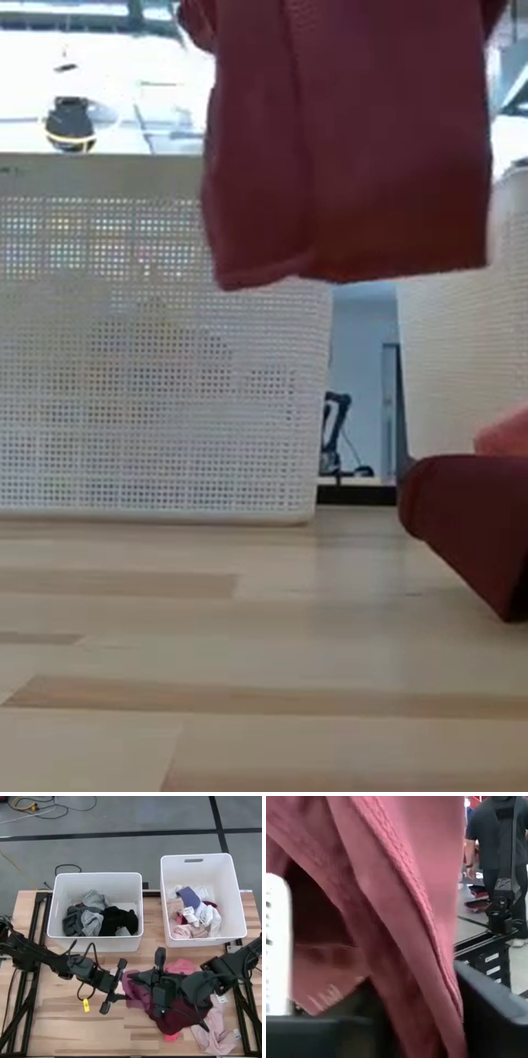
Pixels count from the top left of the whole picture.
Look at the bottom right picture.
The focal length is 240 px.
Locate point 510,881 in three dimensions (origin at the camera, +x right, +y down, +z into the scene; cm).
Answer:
(30.0, -12.0, 61.2)

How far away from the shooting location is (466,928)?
2856 mm

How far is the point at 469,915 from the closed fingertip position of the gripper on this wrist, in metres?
3.286

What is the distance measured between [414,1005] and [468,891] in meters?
3.933

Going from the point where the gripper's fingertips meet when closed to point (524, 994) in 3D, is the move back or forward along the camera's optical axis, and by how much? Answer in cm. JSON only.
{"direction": "forward", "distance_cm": 146.1}

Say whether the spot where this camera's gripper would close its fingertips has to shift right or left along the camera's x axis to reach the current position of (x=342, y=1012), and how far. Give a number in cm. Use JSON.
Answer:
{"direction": "left", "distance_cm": 2.6}

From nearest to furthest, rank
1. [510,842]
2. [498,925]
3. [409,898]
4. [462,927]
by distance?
[409,898] → [510,842] → [498,925] → [462,927]

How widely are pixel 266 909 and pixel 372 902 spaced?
0.041 metres

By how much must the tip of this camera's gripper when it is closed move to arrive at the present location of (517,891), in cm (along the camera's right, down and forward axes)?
(30.9, -11.6, 51.1)

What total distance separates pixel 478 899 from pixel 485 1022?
359.3 cm

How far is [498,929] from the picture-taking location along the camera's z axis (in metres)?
0.666

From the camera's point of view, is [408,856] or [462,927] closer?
[408,856]

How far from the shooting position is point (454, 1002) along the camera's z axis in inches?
2.83

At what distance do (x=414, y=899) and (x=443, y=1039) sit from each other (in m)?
0.046

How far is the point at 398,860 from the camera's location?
0.208ft

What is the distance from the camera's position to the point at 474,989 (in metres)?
0.077

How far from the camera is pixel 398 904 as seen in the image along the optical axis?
0.065 m

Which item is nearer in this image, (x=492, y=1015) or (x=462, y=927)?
(x=492, y=1015)

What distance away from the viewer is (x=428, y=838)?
0.265ft

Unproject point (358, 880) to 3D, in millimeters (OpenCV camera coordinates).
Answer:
(-11, -13, 66)

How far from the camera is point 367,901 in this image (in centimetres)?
7.0

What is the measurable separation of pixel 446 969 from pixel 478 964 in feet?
2.014

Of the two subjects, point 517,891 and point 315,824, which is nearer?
point 315,824

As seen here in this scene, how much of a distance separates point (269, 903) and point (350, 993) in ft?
0.139

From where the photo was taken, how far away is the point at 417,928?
6.6 cm

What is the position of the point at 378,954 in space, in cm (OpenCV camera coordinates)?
(-0.6, 0.8, 7.3)

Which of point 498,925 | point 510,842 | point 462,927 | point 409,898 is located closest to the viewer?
point 409,898
